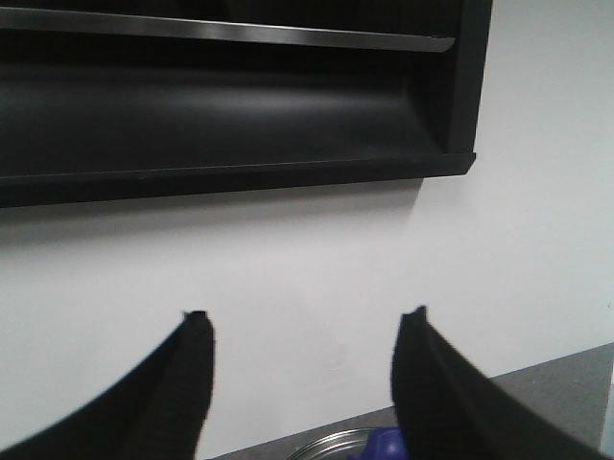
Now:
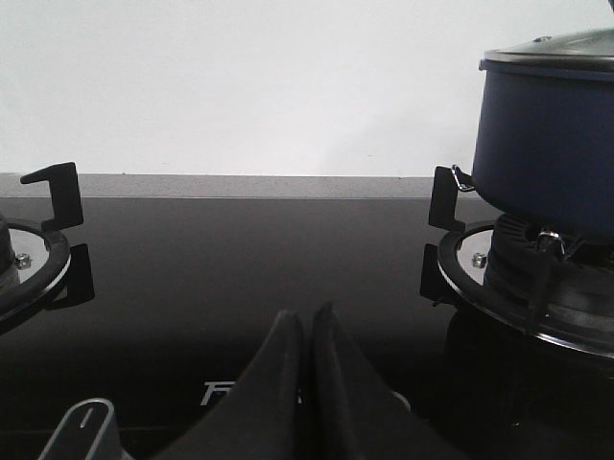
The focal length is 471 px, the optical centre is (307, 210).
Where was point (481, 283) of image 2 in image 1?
out of view
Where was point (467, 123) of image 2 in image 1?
[271, 386]
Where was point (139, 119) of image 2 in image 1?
out of view
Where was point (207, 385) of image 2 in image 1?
out of view
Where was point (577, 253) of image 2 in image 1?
out of view
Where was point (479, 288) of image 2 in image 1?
out of view
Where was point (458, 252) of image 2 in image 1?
out of view
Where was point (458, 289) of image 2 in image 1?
out of view
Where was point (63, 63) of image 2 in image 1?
out of view
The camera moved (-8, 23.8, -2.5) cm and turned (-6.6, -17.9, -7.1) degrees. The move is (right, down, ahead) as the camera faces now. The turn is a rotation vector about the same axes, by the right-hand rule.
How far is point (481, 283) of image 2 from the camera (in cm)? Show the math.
Match in image 1: out of view, so can't triangulate
Depth by eye ≈ 31.2 cm
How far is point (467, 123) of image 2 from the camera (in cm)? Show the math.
Match in image 1: (271, 386)
Lens distortion: small
Without the rotation = (271, 386) rotated by (6.6, 17.9, 7.1) degrees = (401, 332)
Shift in y = 332 - 123 = 209 px
Pixels from centre = 332 - 210 = 122 px
Depth = (focal length · move down - pixels from centre · move ahead) / shift = (471 · 23.8 - 122 · (-2.5)) / 209 = (11209.8 - (-305)) / 209 = 11514.8 / 209 = 55.1 cm
